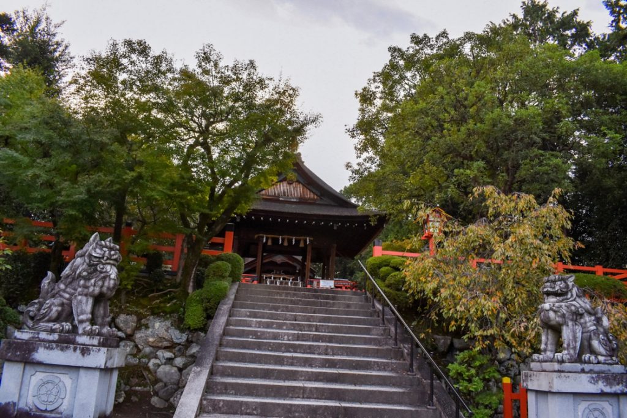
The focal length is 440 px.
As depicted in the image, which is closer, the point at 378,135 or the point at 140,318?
the point at 140,318

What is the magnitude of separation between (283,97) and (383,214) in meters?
5.17

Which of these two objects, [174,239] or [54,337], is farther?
[174,239]

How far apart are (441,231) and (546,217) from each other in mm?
1666

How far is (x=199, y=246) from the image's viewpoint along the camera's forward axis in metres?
10.3

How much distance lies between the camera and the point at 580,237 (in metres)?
17.5

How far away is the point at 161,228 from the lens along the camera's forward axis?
9492mm

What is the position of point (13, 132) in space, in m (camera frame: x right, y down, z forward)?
(-6.03, -1.54, 8.95)

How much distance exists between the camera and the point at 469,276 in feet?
22.4

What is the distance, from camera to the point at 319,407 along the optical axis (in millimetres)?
6145

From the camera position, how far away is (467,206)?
12.4 metres

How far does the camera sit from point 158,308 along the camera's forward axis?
9.27 meters

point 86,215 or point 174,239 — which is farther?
point 174,239

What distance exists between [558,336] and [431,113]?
845cm

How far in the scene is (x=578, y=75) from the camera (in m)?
13.2

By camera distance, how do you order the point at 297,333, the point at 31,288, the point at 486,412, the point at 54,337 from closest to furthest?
the point at 54,337 → the point at 486,412 → the point at 297,333 → the point at 31,288

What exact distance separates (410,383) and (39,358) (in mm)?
5121

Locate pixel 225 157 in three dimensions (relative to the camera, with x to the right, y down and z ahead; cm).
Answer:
(-199, -115, 1000)

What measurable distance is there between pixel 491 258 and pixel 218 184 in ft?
20.1

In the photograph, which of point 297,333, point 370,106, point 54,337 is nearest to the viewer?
point 54,337

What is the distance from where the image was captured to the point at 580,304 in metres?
4.87

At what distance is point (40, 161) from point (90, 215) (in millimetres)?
1381

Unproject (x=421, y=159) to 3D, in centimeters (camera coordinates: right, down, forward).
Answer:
(308, -140, 1268)
